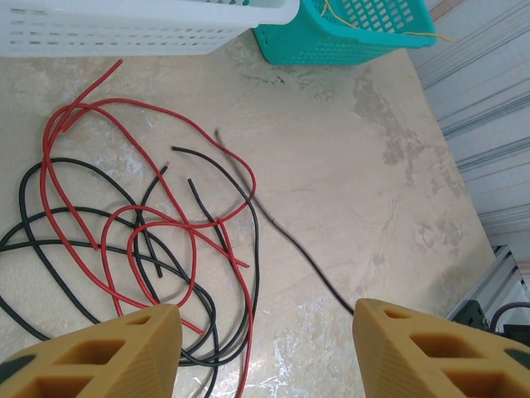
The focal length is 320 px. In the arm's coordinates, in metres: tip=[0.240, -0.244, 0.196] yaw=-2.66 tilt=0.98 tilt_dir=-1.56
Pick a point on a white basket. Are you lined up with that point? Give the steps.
White basket: pixel (37, 28)
Going straight down, the gripper lands at: (124, 318)
Error right in the image ≈ -0.092 m
Error up in the image ≈ 0.167 m
Image right, in the arm's axes = (cos(yaw), sin(yaw)) = (cos(-2.66), sin(-2.66)) = (-0.886, -0.463)
Image up, in the arm's axes = (-sin(yaw), cos(yaw)) = (0.463, -0.886)
Move = error right · image right + error up · image up = -0.092 · (-0.886, -0.463) + 0.167 · (0.463, -0.886) = (0.159, -0.105) m
New position = tip + move = (0.240, -0.244) + (0.159, -0.105) = (0.399, -0.349) m
Distance to move = √(0.159² + (-0.105)²) = 0.191 m
Lined up (within 0.02 m)? 0.191 ≥ 0.02, so no
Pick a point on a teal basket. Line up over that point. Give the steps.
Teal basket: pixel (315, 37)
Going straight down, the gripper lands at: (124, 318)
Error right in the image ≈ 0.119 m
Error up in the image ≈ 0.262 m
Image right, in the arm's axes = (cos(yaw), sin(yaw)) = (cos(-2.66), sin(-2.66)) = (-0.886, -0.463)
Image up, in the arm's axes = (-sin(yaw), cos(yaw)) = (0.463, -0.886)
Move = error right · image right + error up · image up = 0.119 · (-0.886, -0.463) + 0.262 · (0.463, -0.886) = (0.016, -0.287) m
New position = tip + move = (0.240, -0.244) + (0.016, -0.287) = (0.256, -0.531) m
Distance to move = √(0.016² + (-0.287)²) = 0.287 m
Already lined up (within 0.02 m)? 0.287 ≥ 0.02, so no
